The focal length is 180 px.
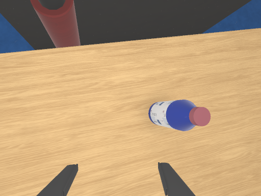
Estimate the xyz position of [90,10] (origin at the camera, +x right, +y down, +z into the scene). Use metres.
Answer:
(-0.197, -0.424, 0.875)

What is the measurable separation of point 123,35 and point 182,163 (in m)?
1.03

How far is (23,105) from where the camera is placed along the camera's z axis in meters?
0.39

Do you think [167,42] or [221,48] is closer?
[167,42]

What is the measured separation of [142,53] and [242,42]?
304mm

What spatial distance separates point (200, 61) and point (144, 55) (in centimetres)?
15.6

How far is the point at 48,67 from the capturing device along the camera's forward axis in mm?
402

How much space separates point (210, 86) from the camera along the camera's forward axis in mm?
489

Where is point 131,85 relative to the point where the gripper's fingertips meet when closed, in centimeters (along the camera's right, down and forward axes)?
(1.2, -8.2, 30.5)

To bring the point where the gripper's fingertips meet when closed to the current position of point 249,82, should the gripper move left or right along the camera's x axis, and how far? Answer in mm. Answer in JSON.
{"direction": "right", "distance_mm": 351}

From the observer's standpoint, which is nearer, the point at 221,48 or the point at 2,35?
the point at 221,48

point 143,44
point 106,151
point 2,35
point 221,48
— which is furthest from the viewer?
point 2,35

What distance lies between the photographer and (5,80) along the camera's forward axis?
1.254 feet

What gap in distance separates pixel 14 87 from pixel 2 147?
125mm

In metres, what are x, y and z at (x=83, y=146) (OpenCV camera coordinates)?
(-0.107, 0.110, 0.409)

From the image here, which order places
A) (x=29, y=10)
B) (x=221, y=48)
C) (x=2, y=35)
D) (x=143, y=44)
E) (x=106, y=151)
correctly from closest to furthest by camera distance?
1. (x=106, y=151)
2. (x=143, y=44)
3. (x=221, y=48)
4. (x=29, y=10)
5. (x=2, y=35)

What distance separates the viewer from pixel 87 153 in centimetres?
41.0

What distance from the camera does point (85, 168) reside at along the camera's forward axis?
0.41m

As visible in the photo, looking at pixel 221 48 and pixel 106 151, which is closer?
pixel 106 151

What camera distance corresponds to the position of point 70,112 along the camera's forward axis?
0.41 meters

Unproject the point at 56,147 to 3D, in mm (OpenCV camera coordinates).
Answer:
(-162, 109, 397)

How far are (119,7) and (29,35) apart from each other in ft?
1.78

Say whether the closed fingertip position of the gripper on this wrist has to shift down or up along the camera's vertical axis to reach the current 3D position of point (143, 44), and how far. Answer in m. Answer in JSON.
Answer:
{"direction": "up", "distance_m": 0.185}

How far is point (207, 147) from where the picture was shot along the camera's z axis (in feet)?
1.56

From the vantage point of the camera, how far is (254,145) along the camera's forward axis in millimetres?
509

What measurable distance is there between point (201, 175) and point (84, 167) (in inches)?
11.70

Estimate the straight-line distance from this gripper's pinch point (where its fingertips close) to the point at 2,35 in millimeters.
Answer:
1460
